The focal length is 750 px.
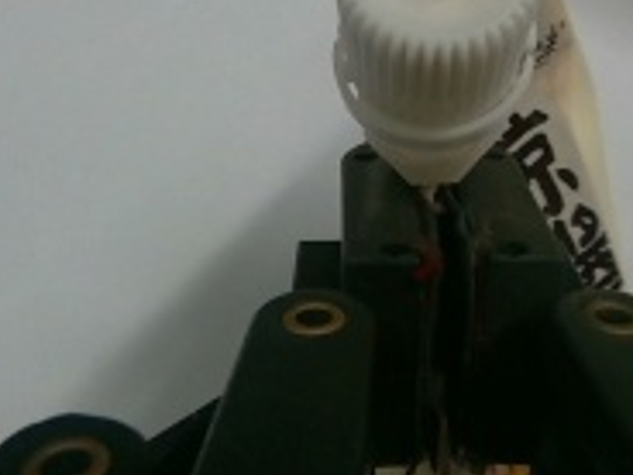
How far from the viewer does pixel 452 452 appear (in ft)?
0.30

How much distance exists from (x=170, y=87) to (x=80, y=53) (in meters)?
0.03

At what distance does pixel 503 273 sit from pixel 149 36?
195 millimetres

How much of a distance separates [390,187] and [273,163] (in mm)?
126

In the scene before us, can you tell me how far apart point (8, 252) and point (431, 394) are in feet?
0.50

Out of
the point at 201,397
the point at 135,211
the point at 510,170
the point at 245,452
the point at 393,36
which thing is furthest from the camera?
the point at 135,211

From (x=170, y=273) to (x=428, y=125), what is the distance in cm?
13.0

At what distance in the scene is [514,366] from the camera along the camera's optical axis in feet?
0.27

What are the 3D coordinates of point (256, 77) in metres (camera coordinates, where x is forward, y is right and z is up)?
(0.237, -0.019, 0.051)

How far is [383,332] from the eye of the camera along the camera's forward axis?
83mm

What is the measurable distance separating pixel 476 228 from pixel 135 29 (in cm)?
19.2

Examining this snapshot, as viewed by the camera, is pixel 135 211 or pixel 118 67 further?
pixel 118 67

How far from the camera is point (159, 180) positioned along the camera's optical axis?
0.22 m

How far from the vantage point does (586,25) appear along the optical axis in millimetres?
246

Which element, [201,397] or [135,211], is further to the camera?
[135,211]

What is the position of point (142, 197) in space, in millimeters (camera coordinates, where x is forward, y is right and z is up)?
(215, -49, 12)

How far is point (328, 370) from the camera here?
6.7 cm

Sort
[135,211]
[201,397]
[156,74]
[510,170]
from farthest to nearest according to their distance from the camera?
[156,74] > [135,211] > [201,397] > [510,170]

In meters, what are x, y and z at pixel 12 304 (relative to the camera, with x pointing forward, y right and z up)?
(0.200, -0.079, -0.017)

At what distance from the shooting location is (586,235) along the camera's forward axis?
128 millimetres

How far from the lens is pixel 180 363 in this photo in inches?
7.54

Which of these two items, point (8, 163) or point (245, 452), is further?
point (8, 163)

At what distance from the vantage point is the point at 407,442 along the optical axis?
0.275ft
